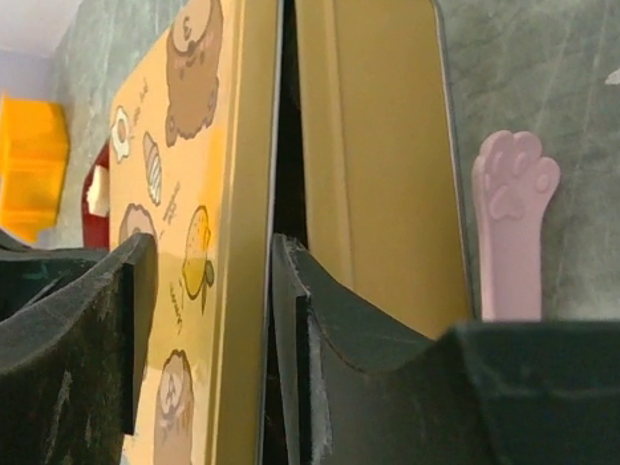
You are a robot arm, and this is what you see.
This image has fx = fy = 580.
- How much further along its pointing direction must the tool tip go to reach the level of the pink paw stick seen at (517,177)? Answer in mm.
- 15 mm.
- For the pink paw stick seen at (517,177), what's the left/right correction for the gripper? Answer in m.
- 0.079 m to the right.
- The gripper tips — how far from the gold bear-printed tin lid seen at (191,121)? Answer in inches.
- 2.0 in.
